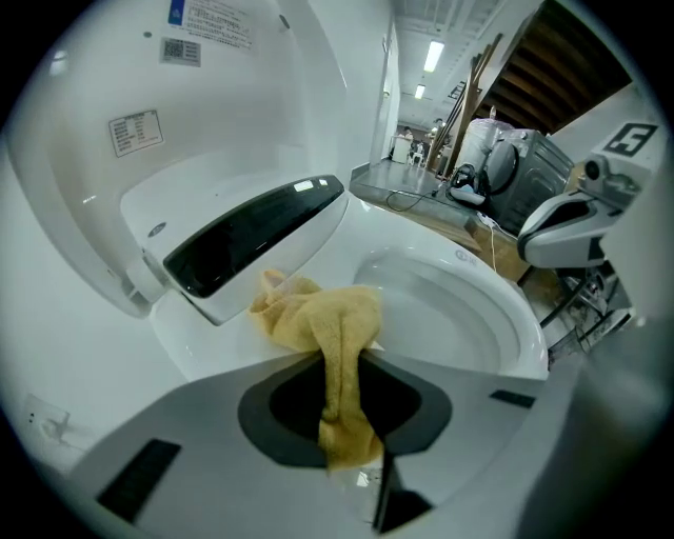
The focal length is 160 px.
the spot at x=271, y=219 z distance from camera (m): 0.137
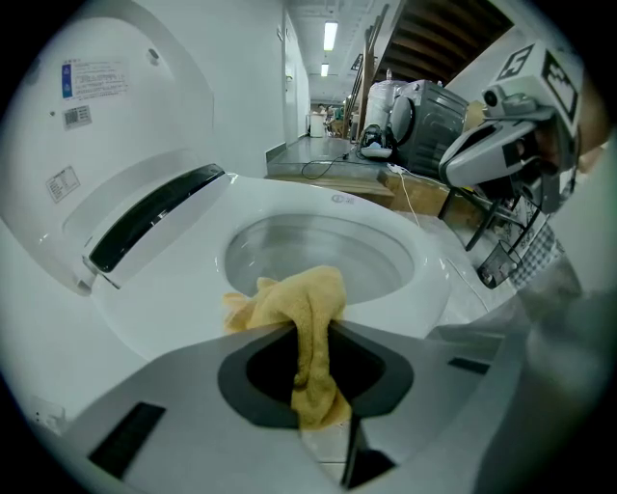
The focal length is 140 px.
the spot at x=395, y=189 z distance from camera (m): 1.020
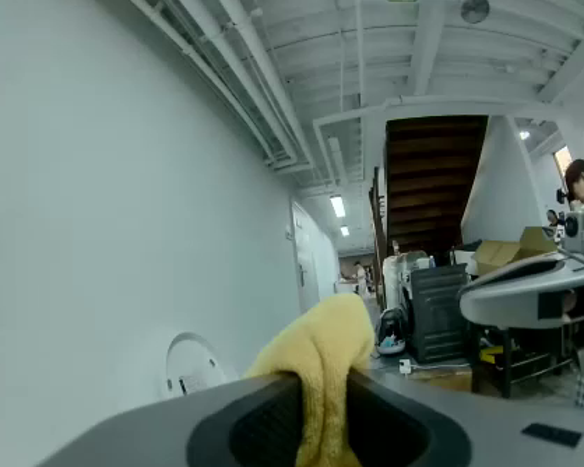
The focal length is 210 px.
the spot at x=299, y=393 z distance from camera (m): 0.086
